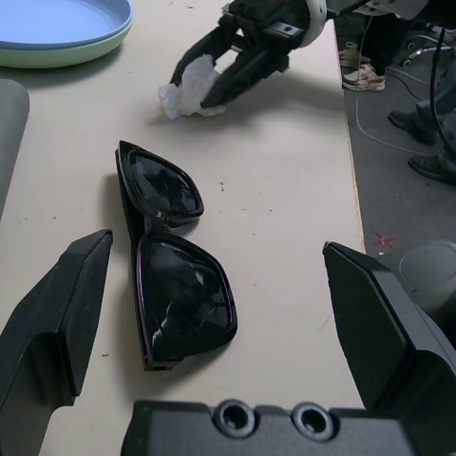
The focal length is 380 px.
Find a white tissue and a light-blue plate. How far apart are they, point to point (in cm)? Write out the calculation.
White tissue: at (180, 100), depth ≈ 30.8 cm
Light-blue plate: at (6, 24), depth ≈ 36.6 cm
Gap in the image plane ≈ 19.8 cm
Depth gap = 36.6 − 30.8 = 5.8 cm
Total distance = √(gap in the image plane² + depth gap²) = √(19.8² + 5.8²) = 20.6 cm
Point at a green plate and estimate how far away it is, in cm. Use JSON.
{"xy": [71, 56], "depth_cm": 32.0}
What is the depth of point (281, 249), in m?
0.234
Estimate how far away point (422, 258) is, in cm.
40.0
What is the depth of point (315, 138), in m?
0.322
